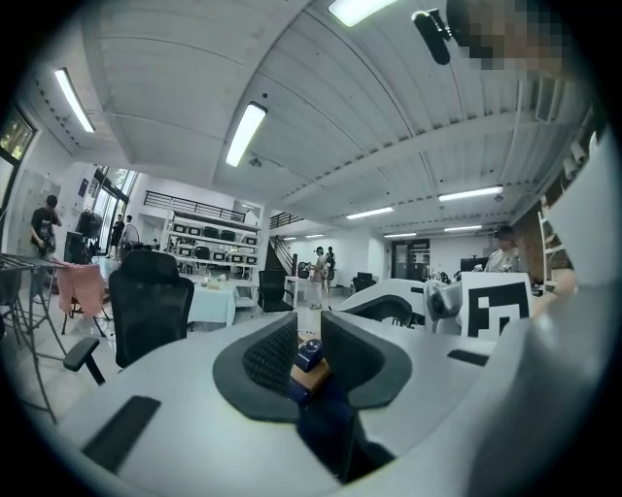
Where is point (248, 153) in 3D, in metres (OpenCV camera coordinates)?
(-1.022, -1.490, 2.107)

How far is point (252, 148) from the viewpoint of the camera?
77.92 inches

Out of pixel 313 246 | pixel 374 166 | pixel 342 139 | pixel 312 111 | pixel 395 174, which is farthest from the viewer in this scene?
pixel 313 246

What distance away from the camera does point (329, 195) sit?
134.79 inches

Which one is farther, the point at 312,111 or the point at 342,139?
the point at 342,139

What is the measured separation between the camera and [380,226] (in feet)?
16.343

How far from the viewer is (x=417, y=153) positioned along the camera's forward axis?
1.686 metres

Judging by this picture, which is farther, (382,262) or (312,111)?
(382,262)

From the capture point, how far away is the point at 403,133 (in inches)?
56.07

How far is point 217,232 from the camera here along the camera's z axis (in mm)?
2567

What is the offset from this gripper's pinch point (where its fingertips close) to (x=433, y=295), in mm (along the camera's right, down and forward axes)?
(111, -3, 2)

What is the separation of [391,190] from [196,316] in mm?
4134

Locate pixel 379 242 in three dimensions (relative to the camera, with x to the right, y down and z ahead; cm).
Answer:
(242.2, -4.3, 482.5)

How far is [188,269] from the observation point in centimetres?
281.8

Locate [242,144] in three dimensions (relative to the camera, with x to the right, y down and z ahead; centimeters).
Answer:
(-80.8, -119.3, 146.9)

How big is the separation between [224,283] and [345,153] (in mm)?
2775

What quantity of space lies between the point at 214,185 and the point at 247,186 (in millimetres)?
772

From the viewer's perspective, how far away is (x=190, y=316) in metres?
1.532

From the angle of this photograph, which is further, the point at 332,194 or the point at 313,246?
the point at 313,246

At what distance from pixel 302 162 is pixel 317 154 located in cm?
32.6

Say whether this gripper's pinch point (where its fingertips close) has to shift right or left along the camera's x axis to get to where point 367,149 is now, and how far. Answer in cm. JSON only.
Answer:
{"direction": "right", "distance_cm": 83.7}

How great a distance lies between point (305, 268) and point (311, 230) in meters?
1.751

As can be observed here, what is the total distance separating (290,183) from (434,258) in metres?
5.212

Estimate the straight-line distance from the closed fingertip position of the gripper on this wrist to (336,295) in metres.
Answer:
4.995

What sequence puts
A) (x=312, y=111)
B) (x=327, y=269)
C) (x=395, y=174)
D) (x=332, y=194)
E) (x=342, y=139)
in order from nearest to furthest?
(x=312, y=111) → (x=342, y=139) → (x=395, y=174) → (x=332, y=194) → (x=327, y=269)

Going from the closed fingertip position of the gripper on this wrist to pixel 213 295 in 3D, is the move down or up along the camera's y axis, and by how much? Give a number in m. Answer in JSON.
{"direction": "down", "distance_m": 0.644}

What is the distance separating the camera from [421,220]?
162.33 inches
